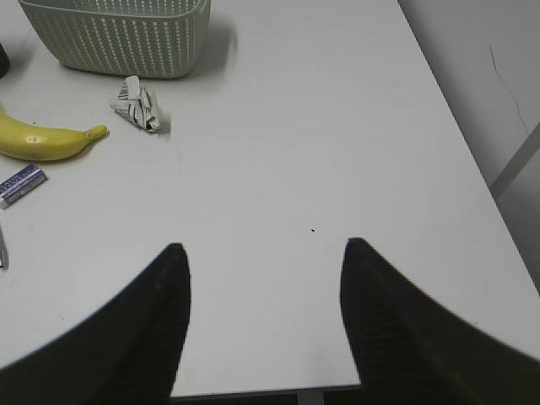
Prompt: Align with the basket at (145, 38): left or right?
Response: Left.

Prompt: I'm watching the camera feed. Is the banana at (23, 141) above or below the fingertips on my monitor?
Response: Above.

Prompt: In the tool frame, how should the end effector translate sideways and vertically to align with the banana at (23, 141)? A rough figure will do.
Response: Left: 9 inches and down: 2 inches.

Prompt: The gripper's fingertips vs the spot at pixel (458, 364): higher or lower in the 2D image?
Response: Higher.

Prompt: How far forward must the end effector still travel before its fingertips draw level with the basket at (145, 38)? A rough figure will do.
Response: ~15 inches.

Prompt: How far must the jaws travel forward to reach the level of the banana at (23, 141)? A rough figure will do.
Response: ~11 inches.

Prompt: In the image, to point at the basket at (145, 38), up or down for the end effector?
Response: Up.

